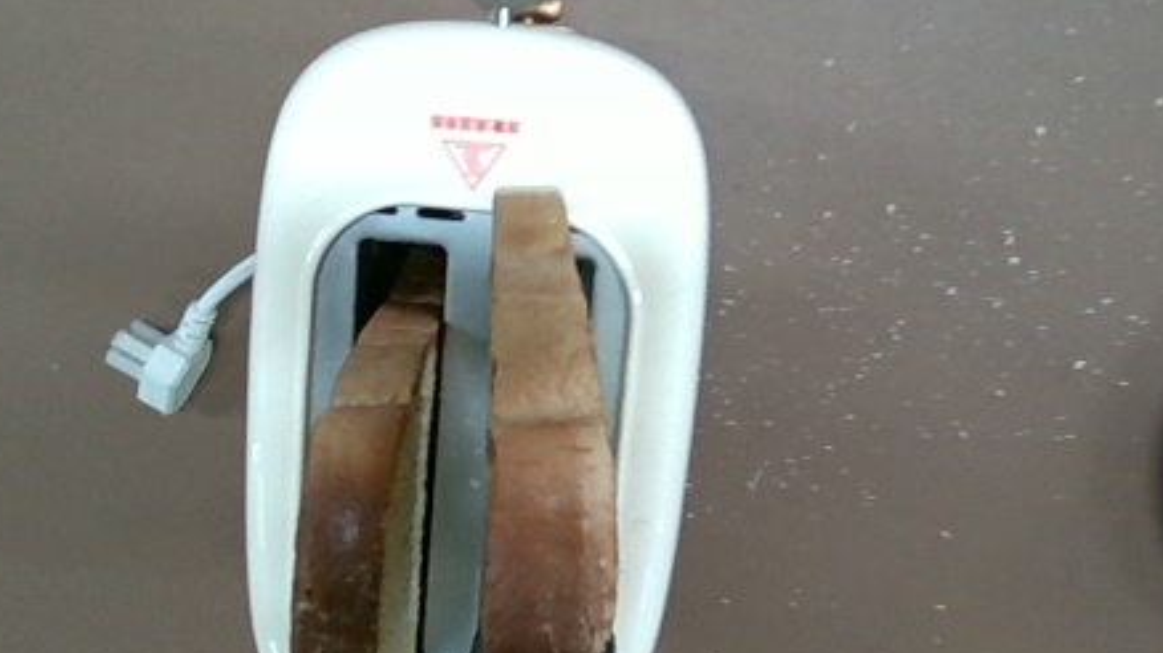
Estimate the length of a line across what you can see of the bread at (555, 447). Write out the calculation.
Physical size ≈ 1.6 cm
Endpoints: (489, 447), (609, 447)
Size in the image = 609 − 489 = 120 px
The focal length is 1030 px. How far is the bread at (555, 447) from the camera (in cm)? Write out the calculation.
Depth = focal length × physical size / size in the image = 1030 × 1.6 / 120 = 13.7 cm
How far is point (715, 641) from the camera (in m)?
0.477
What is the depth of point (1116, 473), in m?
0.459
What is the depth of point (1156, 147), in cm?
43.2
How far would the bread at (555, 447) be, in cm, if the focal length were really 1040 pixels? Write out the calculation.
Depth = focal length × physical size / size in the image = 1040 × 1.6 / 120 = 13.9 cm
